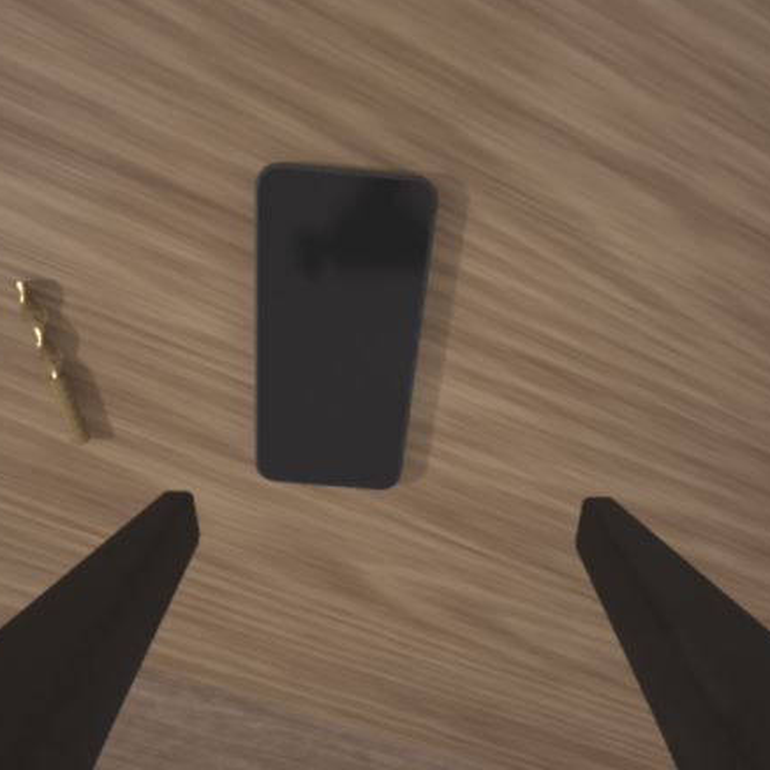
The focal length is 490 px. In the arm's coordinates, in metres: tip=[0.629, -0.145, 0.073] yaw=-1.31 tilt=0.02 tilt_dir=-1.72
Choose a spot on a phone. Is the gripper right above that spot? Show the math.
Phone: at (337, 319)
Spot straight below the gripper: (381, 330)
Offset right in the picture ~ -0.019 m
Offset up in the picture ~ 0.004 m
Picture right, in the arm's axes = (cos(yaw), sin(yaw)) = (cos(-1.31), sin(-1.31)) = (0.258, -0.966)
Picture up, in the arm's axes = (-sin(yaw), cos(yaw)) = (0.966, 0.258)
Move = offset right * picture right + offset up * picture up = -0.019 * (0.258, -0.966) + 0.004 * (0.966, 0.258) = (-0.001, 0.019) m
Goal = tip + move = (0.629, -0.145) + (-0.001, 0.019) = (0.628, -0.126) m
Length of the move = sqrt((-0.001)**2 + 0.019**2) = 0.019 m
Lined up (within 0.02 m)? 0.019 < 0.02, so yes
